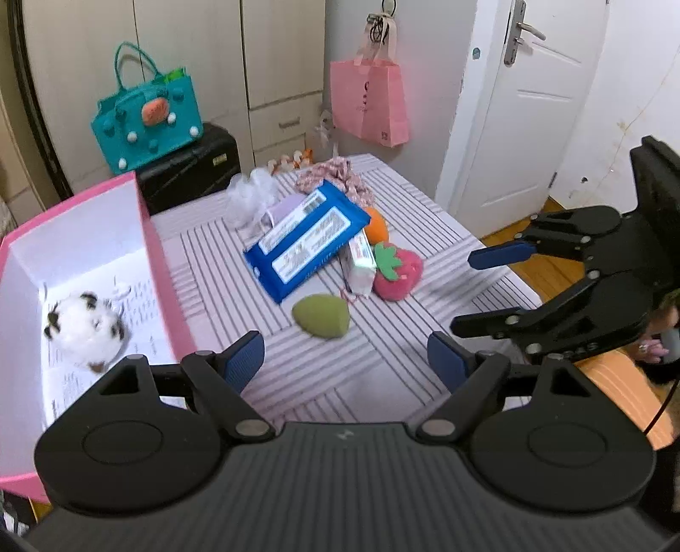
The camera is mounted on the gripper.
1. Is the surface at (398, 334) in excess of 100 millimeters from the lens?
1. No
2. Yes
2. Yes
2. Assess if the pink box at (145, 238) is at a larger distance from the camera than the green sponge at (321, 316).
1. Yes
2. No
2. No
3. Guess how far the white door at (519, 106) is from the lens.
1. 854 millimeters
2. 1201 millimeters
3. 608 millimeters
1. 854 millimeters
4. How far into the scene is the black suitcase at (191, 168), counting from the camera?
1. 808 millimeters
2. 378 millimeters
1. 808 millimeters
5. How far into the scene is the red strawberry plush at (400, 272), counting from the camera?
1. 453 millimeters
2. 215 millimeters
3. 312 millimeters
3. 312 millimeters
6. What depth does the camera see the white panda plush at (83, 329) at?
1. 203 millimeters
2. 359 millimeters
1. 203 millimeters
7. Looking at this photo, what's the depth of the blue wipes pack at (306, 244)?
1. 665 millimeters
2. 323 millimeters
2. 323 millimeters
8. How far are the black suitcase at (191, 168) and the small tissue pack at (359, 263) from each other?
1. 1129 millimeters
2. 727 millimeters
2. 727 millimeters
